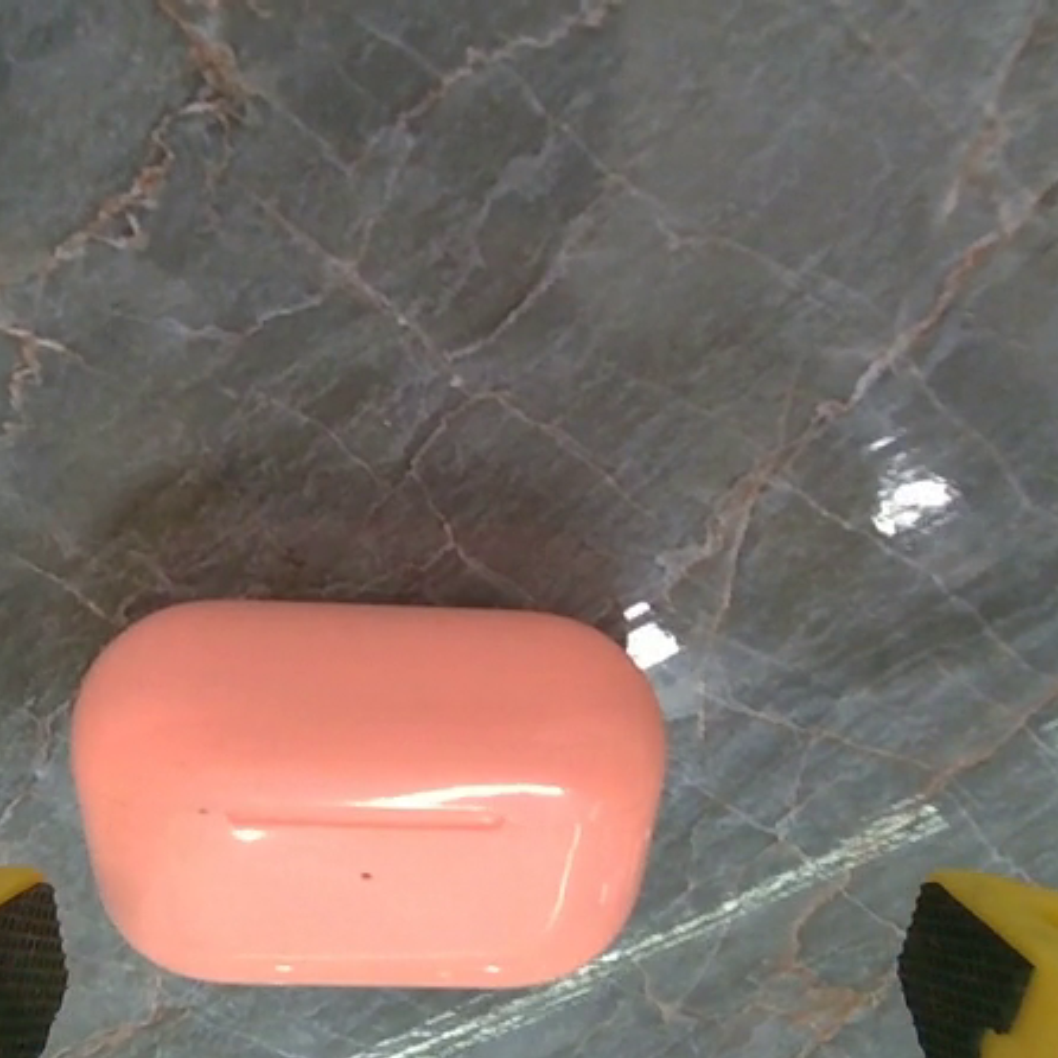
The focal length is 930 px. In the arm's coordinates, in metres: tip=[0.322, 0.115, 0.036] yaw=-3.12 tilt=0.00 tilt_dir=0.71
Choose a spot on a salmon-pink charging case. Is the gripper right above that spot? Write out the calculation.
Salmon-pink charging case: pixel (368, 795)
Spot straight below the gripper: (482, 904)
Error right in the picture ≈ -0.011 m
Error up in the picture ≈ 0.014 m
Picture right, in the arm's axes = (cos(yaw), sin(yaw)) = (cos(-3.12), sin(-3.12)) = (-1.000, -0.022)
Picture up, in the arm's axes = (-sin(yaw), cos(yaw)) = (0.022, -1.000)
Move = error right × picture right + error up × picture up = -0.011 × (-1.000, -0.022) + 0.014 × (0.022, -1.000) = (0.011, -0.014) m
New position = tip + move = (0.322, 0.115) + (0.011, -0.014) = (0.333, 0.101) m
Distance to move = √(0.011² + (-0.014)²) = 0.018 m
Lined up (within 0.02 m)? 0.018 < 0.02, so yes
